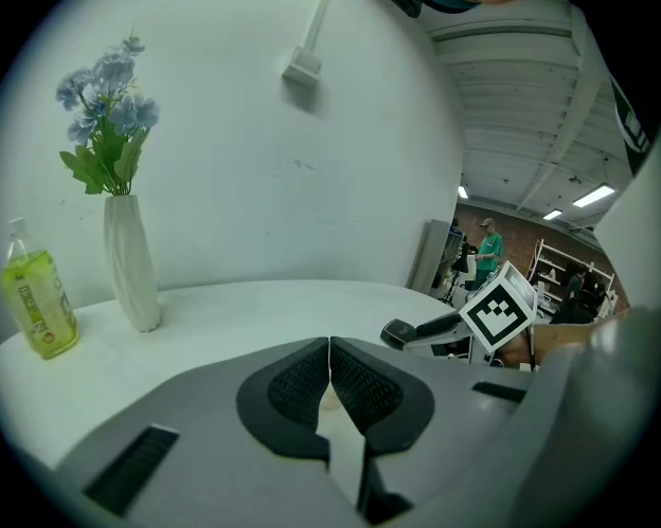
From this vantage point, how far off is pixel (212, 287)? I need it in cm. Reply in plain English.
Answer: Measured from the camera, pixel (212, 287) is 33.2cm away.
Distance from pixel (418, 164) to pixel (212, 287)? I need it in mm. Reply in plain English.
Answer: From pixel (212, 287) to pixel (418, 164) it is 1069mm.
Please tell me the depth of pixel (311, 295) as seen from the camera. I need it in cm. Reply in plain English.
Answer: Pixel (311, 295) sits 39.6cm from the camera.
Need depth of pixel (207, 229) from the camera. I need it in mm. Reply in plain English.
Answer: The range from the camera to pixel (207, 229) is 299mm.
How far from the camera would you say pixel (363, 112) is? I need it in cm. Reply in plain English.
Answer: Pixel (363, 112) is at a depth of 42.2cm.
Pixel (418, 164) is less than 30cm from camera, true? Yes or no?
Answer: No.
